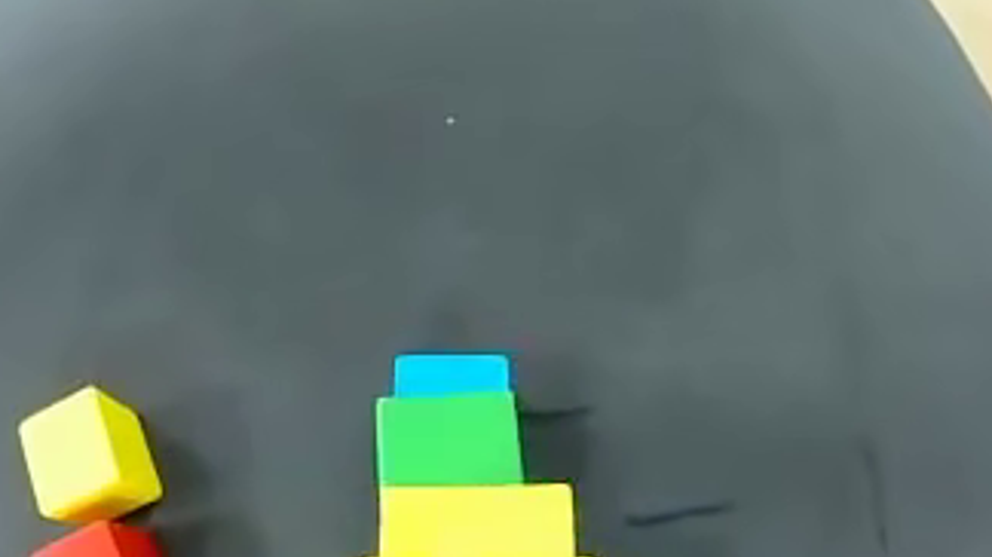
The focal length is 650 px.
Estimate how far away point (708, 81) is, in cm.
25.9
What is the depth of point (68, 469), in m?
0.149
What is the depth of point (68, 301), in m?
0.199
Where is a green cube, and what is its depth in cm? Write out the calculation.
Position in the image: (436, 439)
Edges: (378, 439), (518, 439)
Size in pixels = 518 − 378 = 140 px
Physical size ≈ 2.9 cm
Distance = focal length × physical size / size in pixels = 650 × 2.9 / 140 = 13.5 cm
